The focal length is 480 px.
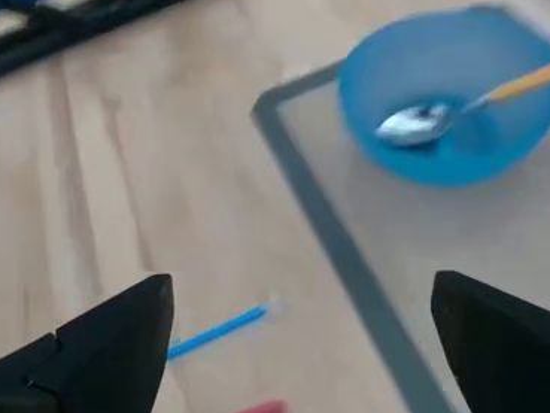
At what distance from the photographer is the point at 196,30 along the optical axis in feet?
1.98

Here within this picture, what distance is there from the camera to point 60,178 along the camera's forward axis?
19.61 inches

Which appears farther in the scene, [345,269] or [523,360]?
[345,269]

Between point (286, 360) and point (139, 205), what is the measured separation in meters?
0.21

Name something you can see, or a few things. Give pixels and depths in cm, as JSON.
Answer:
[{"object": "spoon", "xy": [419, 120], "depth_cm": 42.9}]

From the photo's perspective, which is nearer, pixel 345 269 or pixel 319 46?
pixel 345 269

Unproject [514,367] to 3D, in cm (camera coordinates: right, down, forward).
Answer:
(3.9, 2.6, 7.8)

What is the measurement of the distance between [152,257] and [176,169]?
0.326 ft

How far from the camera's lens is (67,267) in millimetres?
430

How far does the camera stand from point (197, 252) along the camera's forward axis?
0.41 m

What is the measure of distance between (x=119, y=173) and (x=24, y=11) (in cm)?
27.7

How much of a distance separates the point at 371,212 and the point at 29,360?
0.36 meters

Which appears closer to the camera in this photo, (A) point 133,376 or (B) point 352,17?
(A) point 133,376

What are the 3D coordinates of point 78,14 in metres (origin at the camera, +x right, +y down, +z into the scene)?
(-0.259, -0.253, 0.618)

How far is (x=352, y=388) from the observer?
33.0 centimetres

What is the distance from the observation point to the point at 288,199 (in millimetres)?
430

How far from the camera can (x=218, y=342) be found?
0.36m

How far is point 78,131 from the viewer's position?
1.757ft
